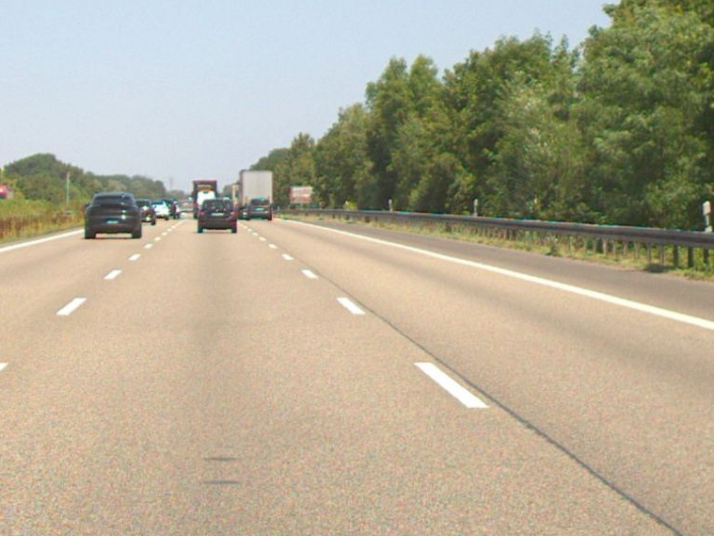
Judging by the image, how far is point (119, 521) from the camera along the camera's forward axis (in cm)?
1490

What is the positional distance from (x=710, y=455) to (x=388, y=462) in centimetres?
194

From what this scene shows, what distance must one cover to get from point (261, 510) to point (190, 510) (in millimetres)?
340

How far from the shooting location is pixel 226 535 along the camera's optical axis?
14.4 m

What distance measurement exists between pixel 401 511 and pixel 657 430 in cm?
536

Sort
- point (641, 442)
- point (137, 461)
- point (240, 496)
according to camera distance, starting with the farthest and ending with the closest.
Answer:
point (641, 442) > point (137, 461) > point (240, 496)

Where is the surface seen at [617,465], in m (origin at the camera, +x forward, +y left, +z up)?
(18.08, -1.45, -1.10)

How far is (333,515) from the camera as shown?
15.1 metres

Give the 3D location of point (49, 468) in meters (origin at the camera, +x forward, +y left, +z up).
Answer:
(17.63, 1.68, -1.09)

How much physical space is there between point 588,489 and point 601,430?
4.09 metres

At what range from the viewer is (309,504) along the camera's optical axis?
617 inches

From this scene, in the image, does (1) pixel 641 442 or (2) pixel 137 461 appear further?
(1) pixel 641 442

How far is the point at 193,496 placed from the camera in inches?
634

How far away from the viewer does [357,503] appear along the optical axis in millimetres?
15733

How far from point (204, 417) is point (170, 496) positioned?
526cm

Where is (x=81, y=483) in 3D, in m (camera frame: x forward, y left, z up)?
(16.79, 1.44, -1.12)

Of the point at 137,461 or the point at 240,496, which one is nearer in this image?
the point at 240,496

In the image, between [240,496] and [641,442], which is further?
[641,442]

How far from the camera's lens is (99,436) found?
2002cm

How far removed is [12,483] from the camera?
663 inches

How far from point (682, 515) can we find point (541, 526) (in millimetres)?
818

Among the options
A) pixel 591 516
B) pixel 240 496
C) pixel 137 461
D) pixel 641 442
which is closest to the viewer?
pixel 591 516

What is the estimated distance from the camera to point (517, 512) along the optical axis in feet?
50.5
